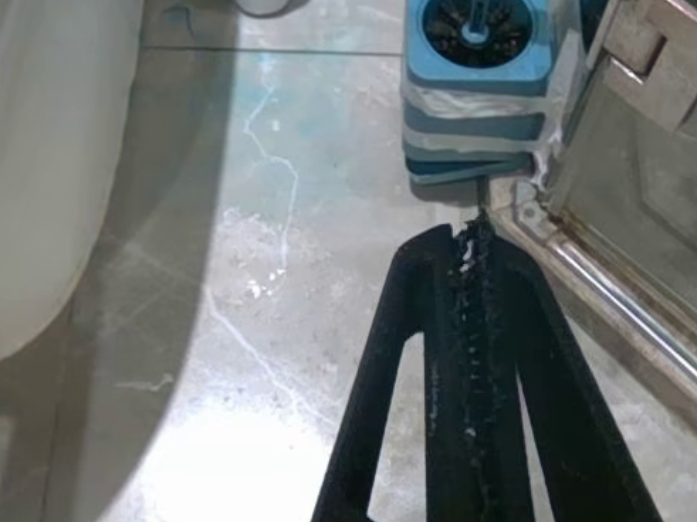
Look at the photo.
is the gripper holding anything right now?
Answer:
it doesn't look like it's holding any object.
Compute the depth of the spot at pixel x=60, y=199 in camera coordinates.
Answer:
69.9 cm
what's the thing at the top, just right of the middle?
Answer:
a blue plastic container with a round opening
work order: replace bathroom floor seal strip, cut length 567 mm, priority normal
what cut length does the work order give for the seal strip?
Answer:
the cut length is 567 mm.
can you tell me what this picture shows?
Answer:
a black gripper points down over a shiny grey marble-look tiled floor, with a blue container, a rounded white fixture on the left and a metal-framed glass panel on the right.
